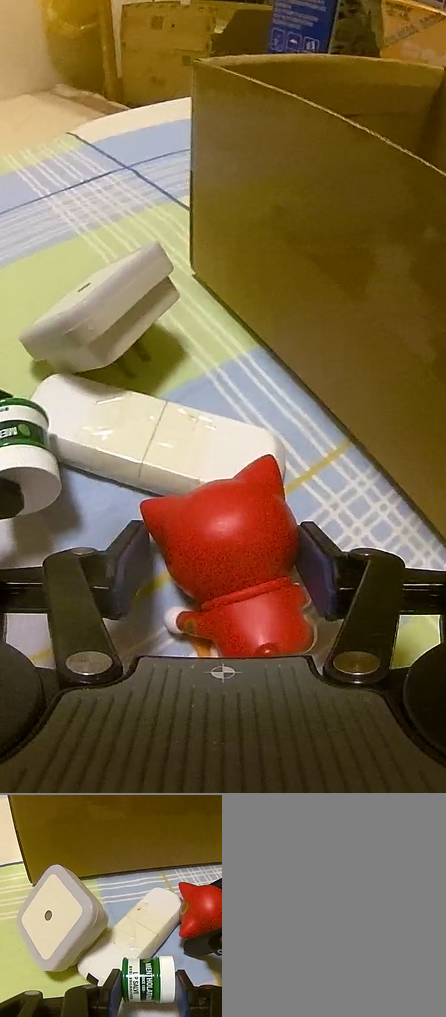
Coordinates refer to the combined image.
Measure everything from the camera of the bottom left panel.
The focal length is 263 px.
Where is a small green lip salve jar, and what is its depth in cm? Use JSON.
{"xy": [148, 979], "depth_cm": 14.1}
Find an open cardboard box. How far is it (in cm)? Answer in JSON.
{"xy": [156, 811], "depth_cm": 21.3}
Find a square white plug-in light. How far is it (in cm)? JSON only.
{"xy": [57, 913], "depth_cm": 17.5}
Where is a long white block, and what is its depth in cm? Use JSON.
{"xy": [145, 920], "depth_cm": 21.4}
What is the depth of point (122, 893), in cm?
25.1
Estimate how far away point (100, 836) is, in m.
0.22
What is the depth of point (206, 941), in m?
0.18
